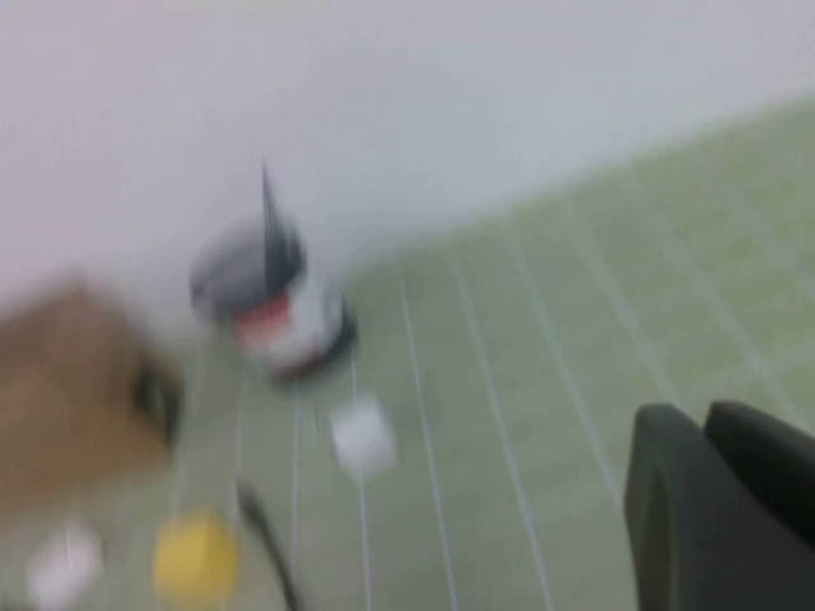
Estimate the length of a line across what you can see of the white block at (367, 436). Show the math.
True size ≈ 3.6 cm
Edges: (337, 451), (388, 426)
Size in the image = √((388 - 337)² + (451 - 426)²) = 57 px
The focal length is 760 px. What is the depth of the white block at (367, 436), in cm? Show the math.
Depth = focal length · true size / size in the image = 760 · 3.6 / 57 = 48.0 cm
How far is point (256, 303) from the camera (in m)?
0.53
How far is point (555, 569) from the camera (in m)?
0.38
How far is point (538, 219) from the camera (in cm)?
58.6
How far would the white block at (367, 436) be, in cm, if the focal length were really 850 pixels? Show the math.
Depth = focal length · true size / size in the image = 850 · 3.6 / 57 = 53.7 cm
